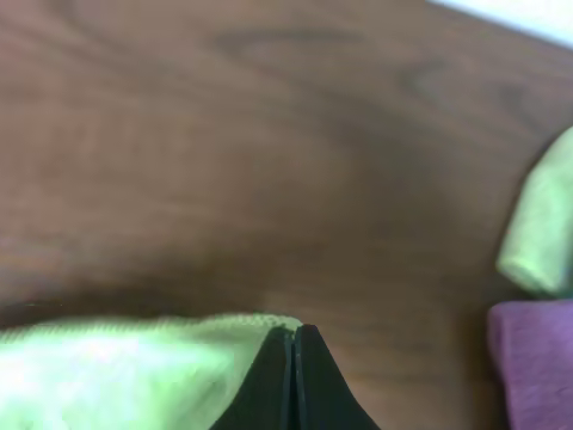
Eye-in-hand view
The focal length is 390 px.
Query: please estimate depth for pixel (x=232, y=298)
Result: 21.2 centimetres.
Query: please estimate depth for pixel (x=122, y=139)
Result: 22.2 centimetres.
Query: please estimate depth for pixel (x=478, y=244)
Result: 26.0 centimetres.
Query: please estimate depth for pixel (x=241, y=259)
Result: 22.0 centimetres.
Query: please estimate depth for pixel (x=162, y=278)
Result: 20.7 centimetres.
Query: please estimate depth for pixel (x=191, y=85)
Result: 24.2 centimetres.
